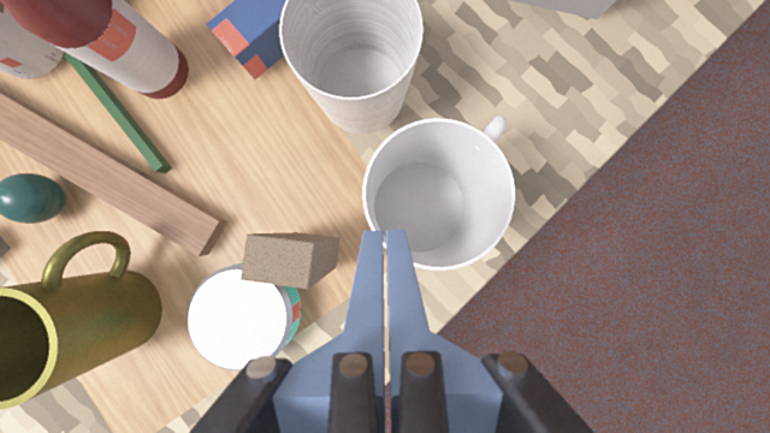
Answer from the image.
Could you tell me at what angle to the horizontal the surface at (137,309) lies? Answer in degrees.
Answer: 89
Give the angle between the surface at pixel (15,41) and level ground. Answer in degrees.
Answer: 90
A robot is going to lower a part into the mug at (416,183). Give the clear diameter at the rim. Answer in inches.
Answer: 3.3
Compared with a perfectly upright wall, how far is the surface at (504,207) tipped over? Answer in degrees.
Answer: 1
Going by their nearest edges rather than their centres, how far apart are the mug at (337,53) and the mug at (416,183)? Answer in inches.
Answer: 1.2
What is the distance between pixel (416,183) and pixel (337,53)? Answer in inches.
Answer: 5.4
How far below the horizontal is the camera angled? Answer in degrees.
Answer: 88
